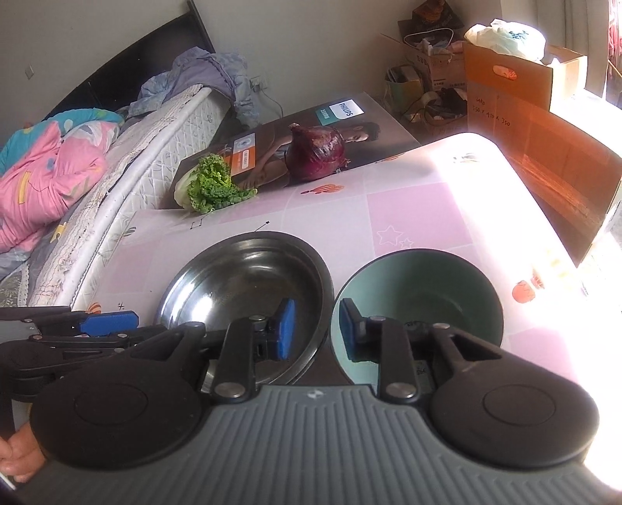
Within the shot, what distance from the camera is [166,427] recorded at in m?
0.041

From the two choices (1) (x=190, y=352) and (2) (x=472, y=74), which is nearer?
(1) (x=190, y=352)

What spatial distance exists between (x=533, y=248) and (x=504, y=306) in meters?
0.077

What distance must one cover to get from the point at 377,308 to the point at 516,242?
6.34 inches

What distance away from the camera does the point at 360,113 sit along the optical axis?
60.0 cm

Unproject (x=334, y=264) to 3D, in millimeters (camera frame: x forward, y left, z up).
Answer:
(285, -19, -26)

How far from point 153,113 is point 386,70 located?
123.1cm

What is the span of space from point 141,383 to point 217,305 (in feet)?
0.584

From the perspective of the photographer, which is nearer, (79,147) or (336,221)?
(336,221)

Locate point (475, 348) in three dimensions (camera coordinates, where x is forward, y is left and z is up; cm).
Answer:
(7.1, -4.7, -3.2)

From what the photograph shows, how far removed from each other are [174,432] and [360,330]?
0.237 ft

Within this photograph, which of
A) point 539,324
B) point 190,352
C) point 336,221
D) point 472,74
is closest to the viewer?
point 190,352

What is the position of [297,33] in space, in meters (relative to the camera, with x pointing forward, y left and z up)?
(1.281, 0.094, 1.091)

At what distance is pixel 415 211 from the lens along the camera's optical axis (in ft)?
0.987

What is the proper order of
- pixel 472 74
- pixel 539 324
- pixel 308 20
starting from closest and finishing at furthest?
pixel 539 324 → pixel 472 74 → pixel 308 20

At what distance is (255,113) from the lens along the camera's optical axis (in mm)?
1502

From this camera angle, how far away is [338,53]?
1366 mm

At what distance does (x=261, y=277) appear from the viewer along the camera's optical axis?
228mm

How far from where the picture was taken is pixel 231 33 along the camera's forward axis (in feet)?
4.117

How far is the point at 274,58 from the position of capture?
137.6cm

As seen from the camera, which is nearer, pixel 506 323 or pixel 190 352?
pixel 190 352

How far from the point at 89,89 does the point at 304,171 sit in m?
1.902

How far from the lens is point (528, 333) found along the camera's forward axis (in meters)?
0.176
